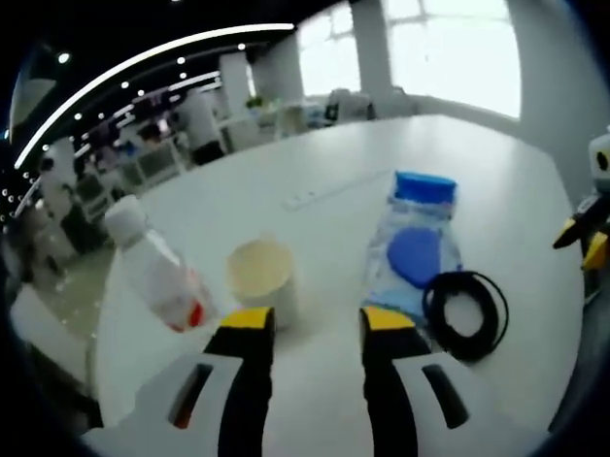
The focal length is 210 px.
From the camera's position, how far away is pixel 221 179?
1.966 feet

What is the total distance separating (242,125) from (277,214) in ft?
8.66

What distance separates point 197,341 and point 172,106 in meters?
3.17

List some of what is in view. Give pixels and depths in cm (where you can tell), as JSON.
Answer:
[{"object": "coiled black cable", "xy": [467, 311]}, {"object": "cream paper cup", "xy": [260, 273], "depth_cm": 17.7}, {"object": "red label", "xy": [196, 313], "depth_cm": 14.2}]

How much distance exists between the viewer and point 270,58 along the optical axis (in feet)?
12.56

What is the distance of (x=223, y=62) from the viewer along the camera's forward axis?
3619 mm

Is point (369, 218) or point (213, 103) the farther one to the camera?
point (213, 103)

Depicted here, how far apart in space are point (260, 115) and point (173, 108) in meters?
1.34

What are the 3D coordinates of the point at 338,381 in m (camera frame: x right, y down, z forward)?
(0.029, 0.141, 0.149)

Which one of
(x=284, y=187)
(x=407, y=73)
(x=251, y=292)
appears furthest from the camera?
(x=407, y=73)

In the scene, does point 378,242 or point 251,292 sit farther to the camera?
point 378,242

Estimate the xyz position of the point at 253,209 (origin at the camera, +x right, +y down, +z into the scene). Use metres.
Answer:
(-0.107, -0.040, 0.417)

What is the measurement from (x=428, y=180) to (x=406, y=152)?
1.017 ft

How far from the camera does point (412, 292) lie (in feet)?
0.67

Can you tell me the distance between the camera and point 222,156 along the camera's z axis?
2392mm

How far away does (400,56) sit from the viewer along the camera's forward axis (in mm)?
1708

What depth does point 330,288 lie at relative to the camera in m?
0.24

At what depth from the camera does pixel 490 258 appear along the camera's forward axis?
21.4 cm
